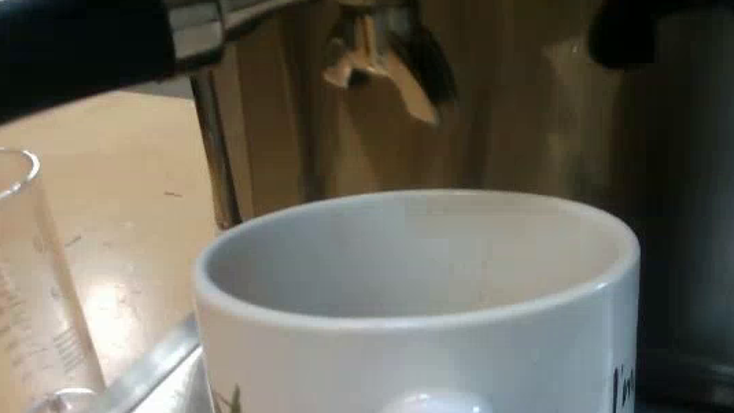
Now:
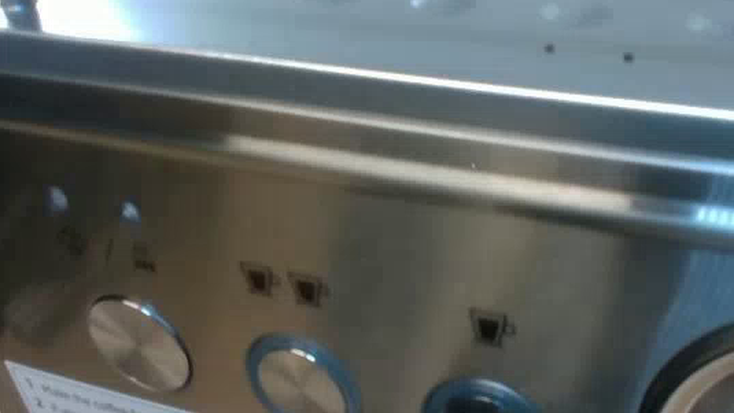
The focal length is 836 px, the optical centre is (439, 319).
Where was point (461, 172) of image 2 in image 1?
out of view
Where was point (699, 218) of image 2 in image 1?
out of view
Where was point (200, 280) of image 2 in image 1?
out of view
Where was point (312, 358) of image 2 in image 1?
out of view
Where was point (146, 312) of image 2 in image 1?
out of view
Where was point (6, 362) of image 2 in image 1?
out of view
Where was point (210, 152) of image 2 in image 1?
out of view
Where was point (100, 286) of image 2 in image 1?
out of view
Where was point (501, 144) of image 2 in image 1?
out of view
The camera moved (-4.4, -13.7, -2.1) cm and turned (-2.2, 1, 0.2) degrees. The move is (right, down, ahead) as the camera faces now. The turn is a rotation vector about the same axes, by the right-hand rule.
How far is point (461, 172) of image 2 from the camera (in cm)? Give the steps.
In image 1: out of view, so can't triangulate
Estimated depth ≈ 9.8 cm
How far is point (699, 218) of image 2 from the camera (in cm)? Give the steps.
In image 1: out of view, so can't triangulate
Estimated depth ≈ 9.1 cm
